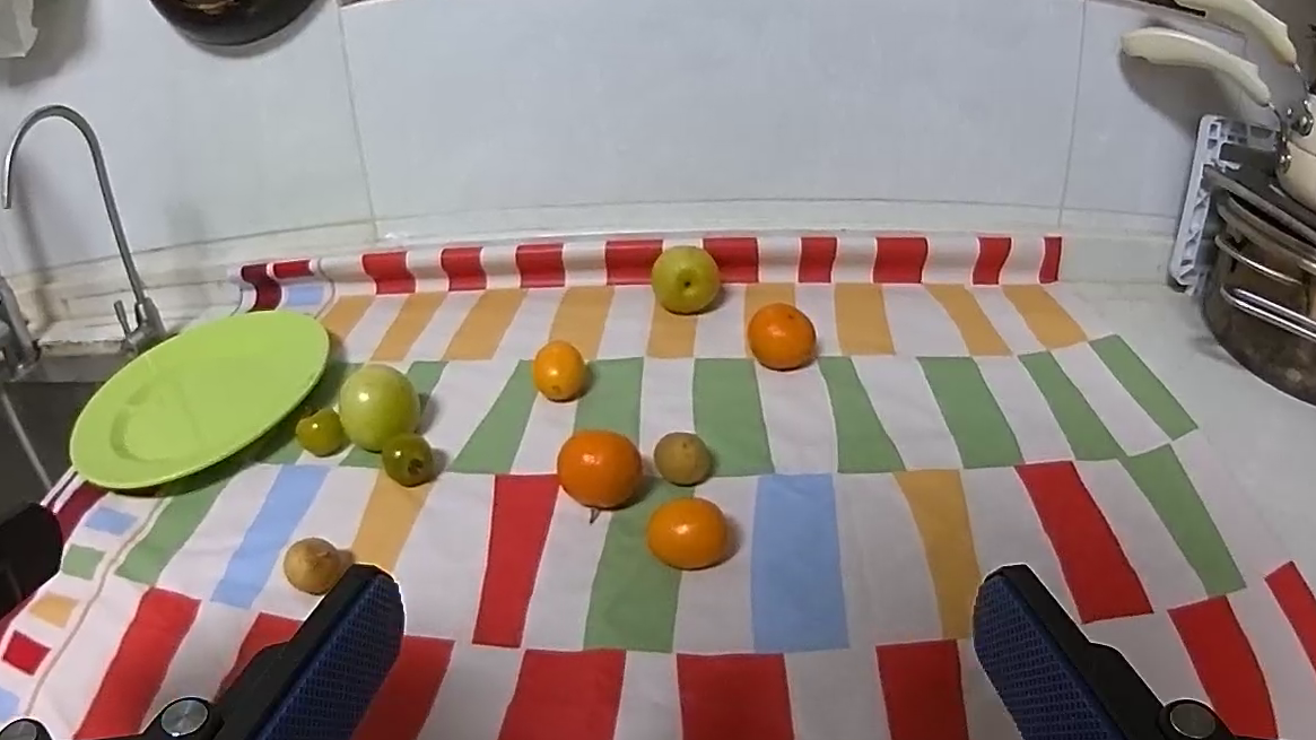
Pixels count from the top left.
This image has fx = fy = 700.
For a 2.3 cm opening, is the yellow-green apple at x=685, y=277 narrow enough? no
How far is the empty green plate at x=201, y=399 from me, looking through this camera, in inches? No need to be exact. approximately 17 in
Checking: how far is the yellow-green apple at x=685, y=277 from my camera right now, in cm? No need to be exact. approximately 48 cm
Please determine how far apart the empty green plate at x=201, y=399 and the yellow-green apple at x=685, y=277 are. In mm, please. approximately 371 mm
